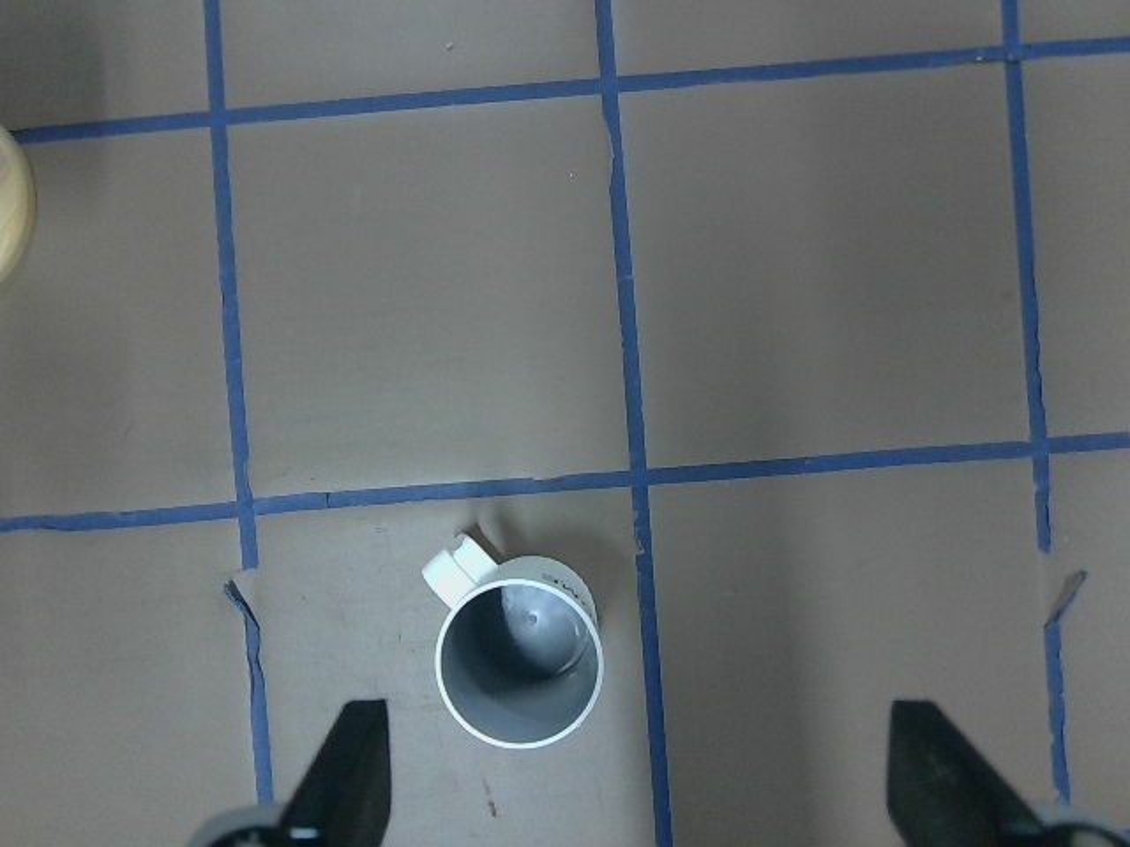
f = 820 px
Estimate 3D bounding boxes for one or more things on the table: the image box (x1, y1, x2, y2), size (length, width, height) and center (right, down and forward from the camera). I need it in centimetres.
1. white mug: [422, 535, 604, 748], [10.0, 8.9, 9.4], [-3.1, 11.6, 45.0] cm

